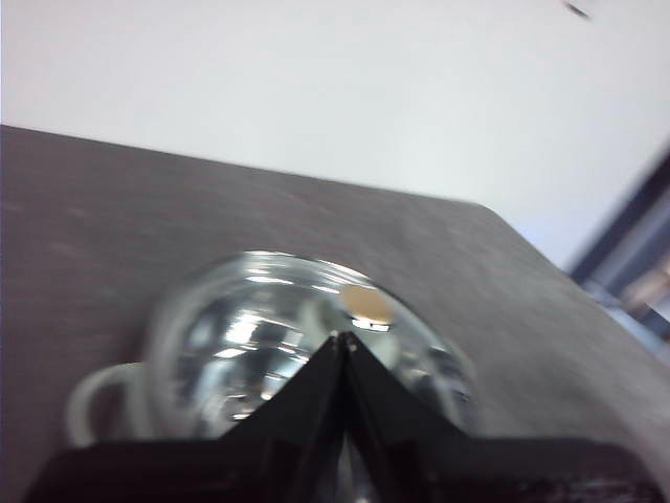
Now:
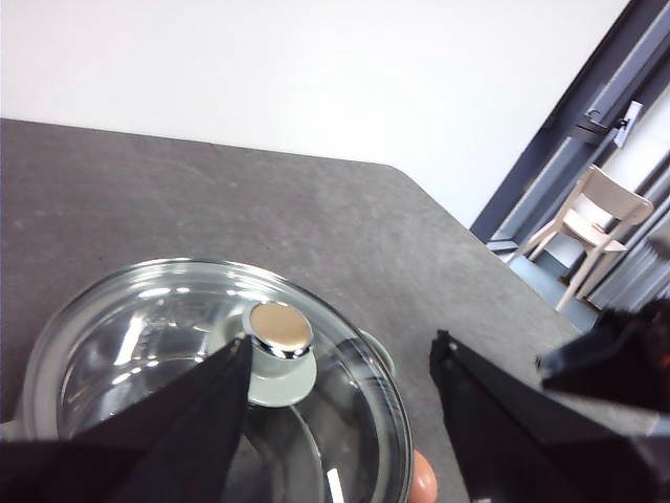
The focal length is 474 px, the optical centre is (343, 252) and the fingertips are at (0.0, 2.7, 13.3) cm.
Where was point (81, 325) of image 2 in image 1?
[198, 298]
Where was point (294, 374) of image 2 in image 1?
[377, 351]
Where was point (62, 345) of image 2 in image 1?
[183, 312]
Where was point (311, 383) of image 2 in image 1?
[394, 360]
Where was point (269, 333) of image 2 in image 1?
[356, 309]
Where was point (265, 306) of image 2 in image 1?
[353, 288]
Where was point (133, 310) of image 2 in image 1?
[239, 293]
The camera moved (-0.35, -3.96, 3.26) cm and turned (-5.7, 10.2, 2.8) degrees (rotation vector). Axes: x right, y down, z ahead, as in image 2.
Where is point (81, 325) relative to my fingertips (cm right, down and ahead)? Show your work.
Same point in image 1: (198, 298)
Lens distortion: small
Without the rotation = (198, 298) rotated by (5.7, -10.2, -2.8) degrees = (102, 262)
Shift in y = 262 − 325 = -63 px
Pixels from centre = 262 − 252 = 10 px
Depth = (focal length × move down − pixels from centre × move ahead) ÷ shift = (474 × (-3.96) − 10 × 3.26) ÷ (-63) = (-1877.04 − 32.6) ÷ (-63) = -1909.64 ÷ (-63) = 30.3 cm
Right of the camera ≈ -16.6 cm
Down from the camera ≈ 4.6 cm
From the fingertips = (right, down, depth) − fingertips = (-16.6, 4.6, 30.3) − (0.0, 2.7, 13.3) = (-16.6, 1.9, 17.0) cm
Is that point where the fingertips would close? no
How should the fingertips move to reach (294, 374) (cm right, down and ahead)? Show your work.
Same point in image 1: (377, 351)
Lens distortion: small
Without the rotation = (377, 351) rotated by (5.7, -10.2, -2.8) degrees = (296, 303)
Shift in y = 303 − 374 = -71 px
Pixels from centre = 303 − 252 = 51 px
Depth = (focal length × move down − pixels from centre × move ahead) ÷ shift = (474 × (-3.96) − 51 × 3.26) ÷ (-71) = (-1877.04 − 166.26) ÷ (-71) = -2043.3 ÷ (-71) = 28.8 cm
Right of the camera = (x − centre x) × depth ÷ focal length = (294 − 343) × 28.8 ÷ 474 = -3.0 cm
Down from the camera = (y − centre y) × depth ÷ focal length = (374 − 252) × 28.8 ÷ 474 = 7.4 cm
From the fingertips = (right, down, depth) − fingertips = (-3.0, 7.4, 28.8) − (0.0, 2.7, 13.3) = (-3.0, 4.7, 15.5) cm
Is that point where the fingertips would close? no
